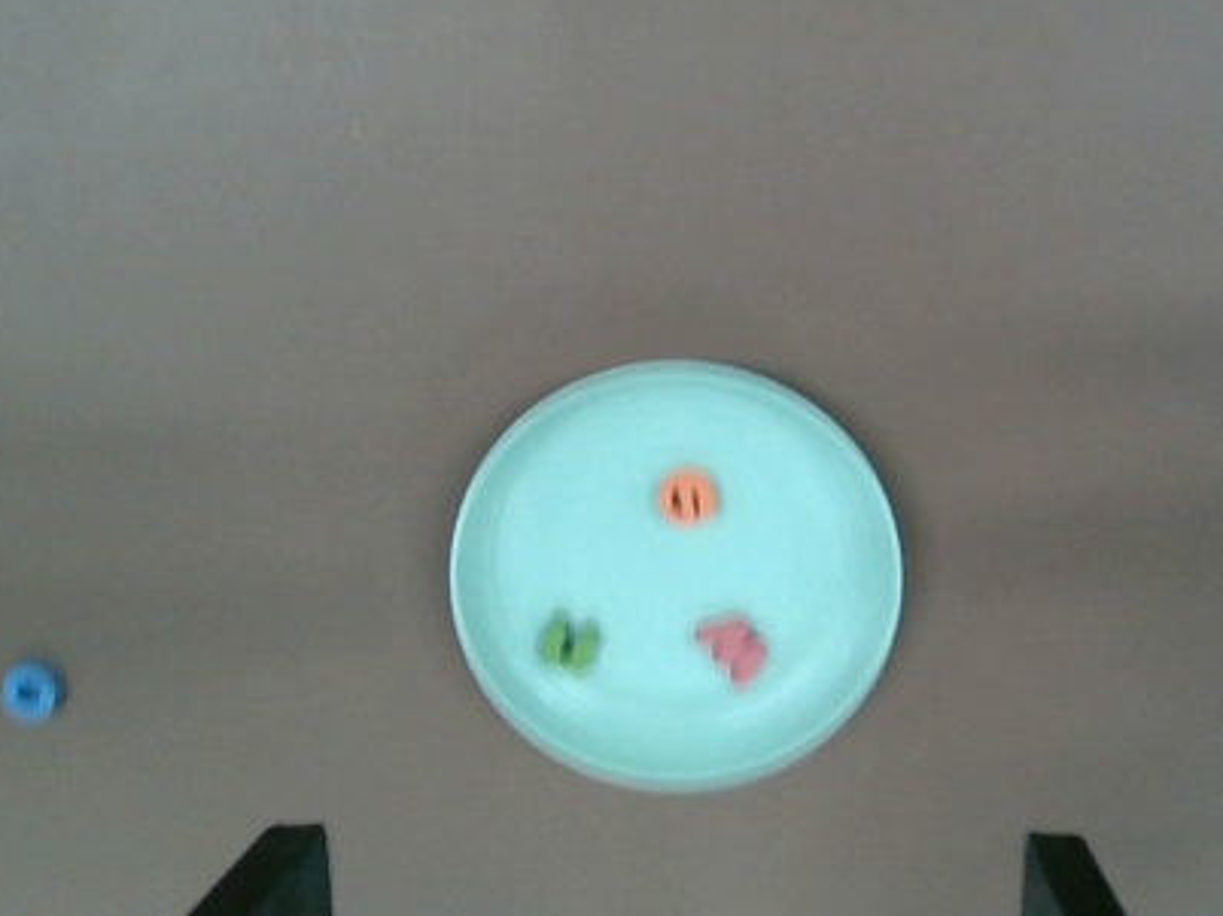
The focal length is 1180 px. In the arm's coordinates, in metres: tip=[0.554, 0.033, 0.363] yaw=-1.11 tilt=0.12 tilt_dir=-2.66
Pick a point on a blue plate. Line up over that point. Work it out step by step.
Blue plate: at (673, 540)
Spot straight below the gripper: (728, 381)
Gap right in the image ≈ -0.027 m
Gap up in the image ≈ -0.076 m
Image right, in the arm's axes = (cos(yaw), sin(yaw)) = (cos(-1.11), sin(-1.11)) = (0.445, -0.896)
Image up, in the arm's axes = (-sin(yaw), cos(yaw)) = (0.896, 0.445)
Move = gap right * image right + gap up * image up = -0.027 * (0.445, -0.896) + (-0.076) * (0.896, 0.445) = (-0.080, -0.010) m
Goal = tip + move = (0.554, 0.033) + (-0.080, -0.010) = (0.474, 0.023) m
Length of the move = sqrt((-0.080)^2 + (-0.010)^2) = 0.081 m
Already lined up (within 0.02 m)? 0.081 >= 0.02, so no
